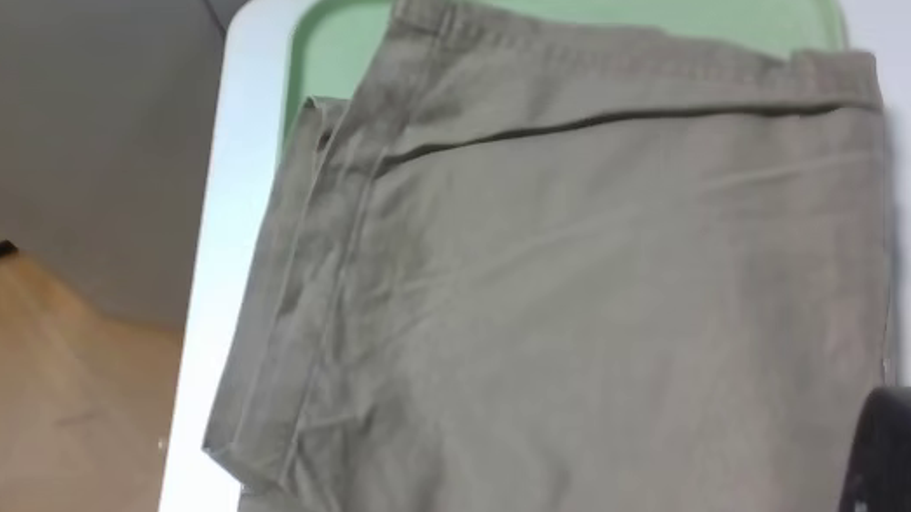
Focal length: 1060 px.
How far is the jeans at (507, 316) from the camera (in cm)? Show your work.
Physical size ≈ 24.1 cm
Edge pixels: (244, 298), (887, 344)
Apparent size = √((887 − 244)² + (344 − 298)²) = 645 px
Depth = focal length × physical size ÷ apparent size = 1060 × 24.1 ÷ 645 = 39.6 cm
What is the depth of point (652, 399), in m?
0.379
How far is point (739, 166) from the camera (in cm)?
41.4
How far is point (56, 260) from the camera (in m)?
1.079
